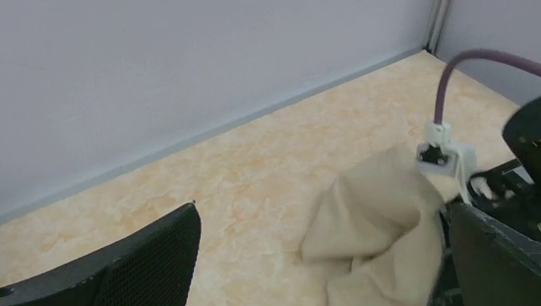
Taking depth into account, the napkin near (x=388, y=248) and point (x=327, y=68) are 41.9 cm apart.
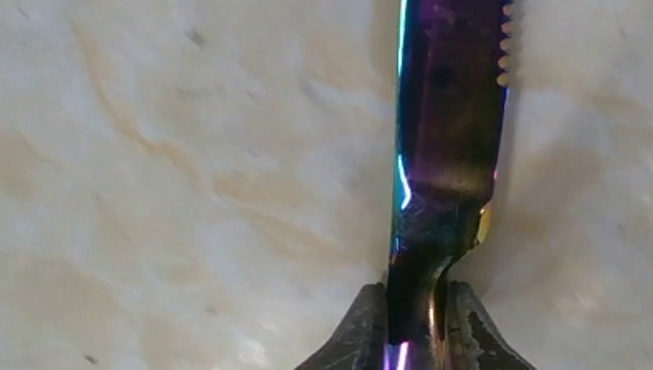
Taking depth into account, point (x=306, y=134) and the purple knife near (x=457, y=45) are 3.4 cm apart.
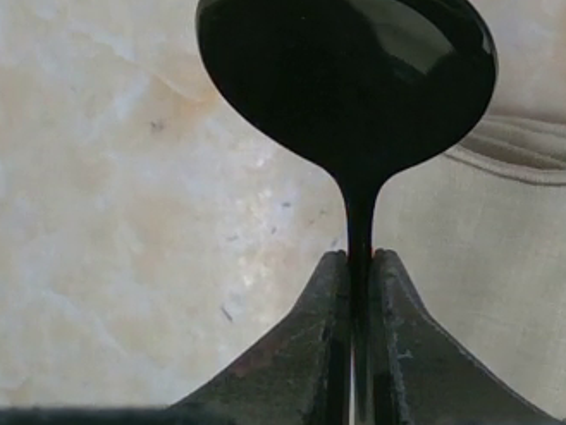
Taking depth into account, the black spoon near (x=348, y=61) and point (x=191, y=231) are 21.0 cm apart.
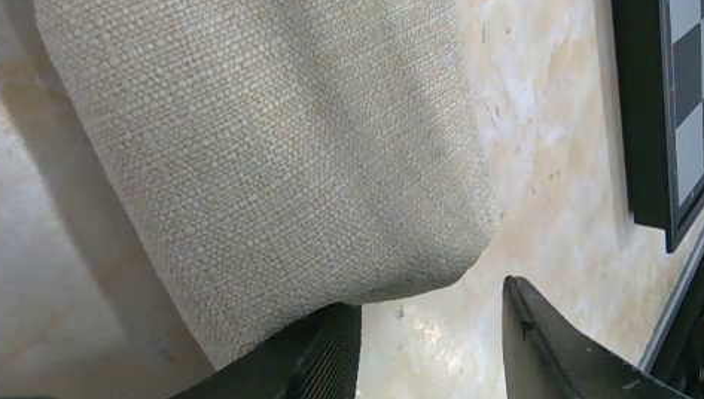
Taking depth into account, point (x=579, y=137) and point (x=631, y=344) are 12.6 cm apart.
